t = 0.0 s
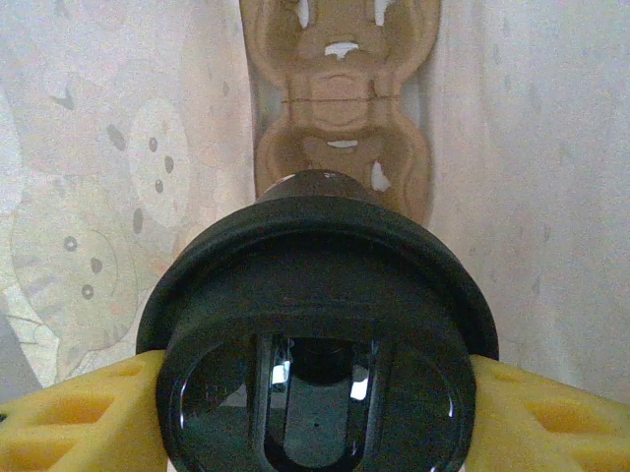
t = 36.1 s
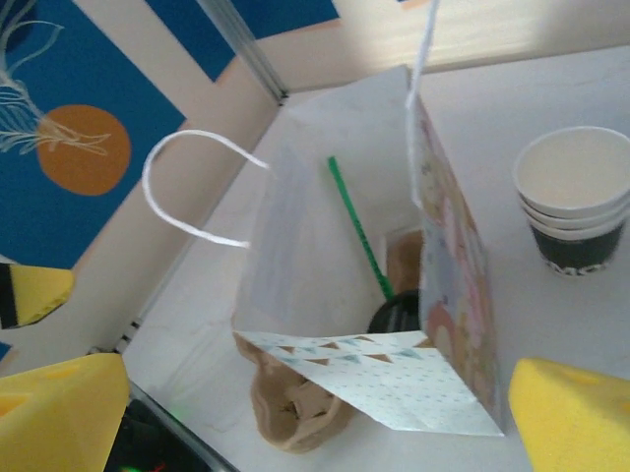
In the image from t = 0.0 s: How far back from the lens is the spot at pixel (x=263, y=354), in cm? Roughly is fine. I'd estimate 7 cm.
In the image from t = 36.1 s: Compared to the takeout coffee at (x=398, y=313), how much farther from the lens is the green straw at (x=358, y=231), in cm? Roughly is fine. 6 cm farther.
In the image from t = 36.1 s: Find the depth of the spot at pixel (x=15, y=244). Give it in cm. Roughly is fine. 64 cm from the camera.
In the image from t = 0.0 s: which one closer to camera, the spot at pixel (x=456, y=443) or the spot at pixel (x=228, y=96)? Closer: the spot at pixel (x=456, y=443)
